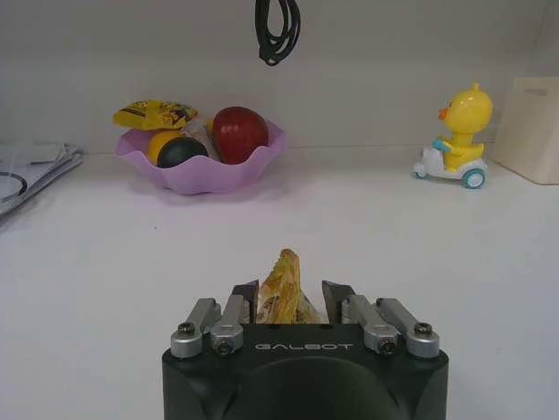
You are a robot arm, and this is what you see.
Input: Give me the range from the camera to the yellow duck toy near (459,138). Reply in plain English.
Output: From the look of it, the yellow duck toy near (459,138) is 17.3 inches from the camera.
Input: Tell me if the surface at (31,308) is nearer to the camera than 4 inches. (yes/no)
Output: no
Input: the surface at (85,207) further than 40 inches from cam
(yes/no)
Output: no
